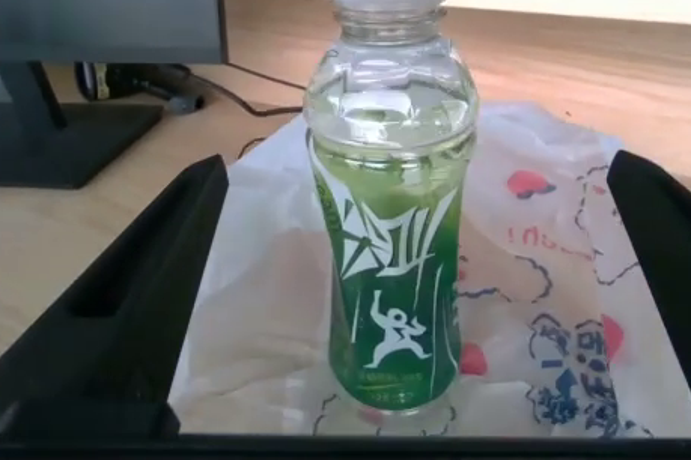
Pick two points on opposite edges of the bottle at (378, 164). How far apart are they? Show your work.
Actual span ≈ 6.3 cm
Endpoints: (311, 159), (466, 171)
Span in the image = √((466 − 311)² + (171 − 159)²) = 155 px
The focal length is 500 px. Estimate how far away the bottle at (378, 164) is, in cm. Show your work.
Depth = focal length × actual span ÷ span in the image = 500 × 6.3 ÷ 155 = 20.3 cm
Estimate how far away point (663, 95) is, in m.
0.48
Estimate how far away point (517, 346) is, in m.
0.32
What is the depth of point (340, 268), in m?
0.23
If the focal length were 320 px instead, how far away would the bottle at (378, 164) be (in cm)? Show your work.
Depth = focal length × actual span ÷ span in the image = 320 × 6.3 ÷ 155 = 13.0 cm
